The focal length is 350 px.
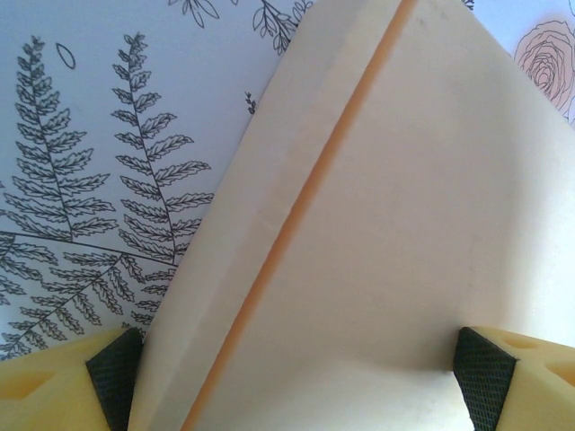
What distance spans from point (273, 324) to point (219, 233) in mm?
24

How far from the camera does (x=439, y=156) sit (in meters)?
0.09

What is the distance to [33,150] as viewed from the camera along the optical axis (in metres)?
0.08

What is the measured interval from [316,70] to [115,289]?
0.244 feet

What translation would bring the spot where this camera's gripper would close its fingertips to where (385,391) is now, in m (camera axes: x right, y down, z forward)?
(0.024, 0.014, 0.002)

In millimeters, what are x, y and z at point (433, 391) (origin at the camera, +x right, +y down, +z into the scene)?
(43, 52, 103)

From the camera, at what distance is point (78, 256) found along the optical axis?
8.6cm

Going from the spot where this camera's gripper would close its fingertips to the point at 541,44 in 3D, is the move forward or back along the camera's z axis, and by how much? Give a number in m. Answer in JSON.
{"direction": "forward", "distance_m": 0.030}

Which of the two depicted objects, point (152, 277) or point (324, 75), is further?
point (152, 277)

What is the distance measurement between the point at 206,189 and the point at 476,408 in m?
0.09

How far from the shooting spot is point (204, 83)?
0.283 ft

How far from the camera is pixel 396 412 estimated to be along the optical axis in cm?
9.9

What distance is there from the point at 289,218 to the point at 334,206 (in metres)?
0.01

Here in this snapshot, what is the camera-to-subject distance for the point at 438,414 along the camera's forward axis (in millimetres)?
107

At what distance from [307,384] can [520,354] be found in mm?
47

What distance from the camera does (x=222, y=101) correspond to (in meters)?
0.09

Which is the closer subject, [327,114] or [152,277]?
[327,114]

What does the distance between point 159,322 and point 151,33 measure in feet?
0.23

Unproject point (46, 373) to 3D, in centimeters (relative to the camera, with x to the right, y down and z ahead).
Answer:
(-4.9, 3.2, 6.9)

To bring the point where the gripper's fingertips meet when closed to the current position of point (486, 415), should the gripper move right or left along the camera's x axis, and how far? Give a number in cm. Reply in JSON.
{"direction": "right", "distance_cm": 4.3}

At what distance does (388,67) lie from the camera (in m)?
0.08

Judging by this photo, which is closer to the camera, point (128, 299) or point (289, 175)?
point (289, 175)

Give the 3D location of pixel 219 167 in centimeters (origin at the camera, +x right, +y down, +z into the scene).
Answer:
(-1.9, -1.3, 9.3)

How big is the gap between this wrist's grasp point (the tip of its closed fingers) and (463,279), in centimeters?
5.0

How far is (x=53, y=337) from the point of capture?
89mm
